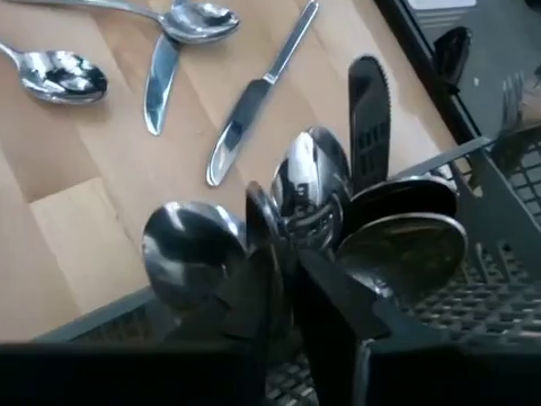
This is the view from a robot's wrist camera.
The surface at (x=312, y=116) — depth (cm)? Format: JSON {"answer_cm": 32.8}
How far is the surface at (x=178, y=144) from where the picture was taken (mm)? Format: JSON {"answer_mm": 271}
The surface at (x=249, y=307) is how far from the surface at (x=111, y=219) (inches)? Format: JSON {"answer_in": 7.9}
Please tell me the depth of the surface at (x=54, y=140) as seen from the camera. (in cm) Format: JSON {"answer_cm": 23.7}
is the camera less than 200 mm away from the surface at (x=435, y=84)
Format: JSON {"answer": false}
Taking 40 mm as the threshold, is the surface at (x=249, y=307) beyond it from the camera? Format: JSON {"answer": true}
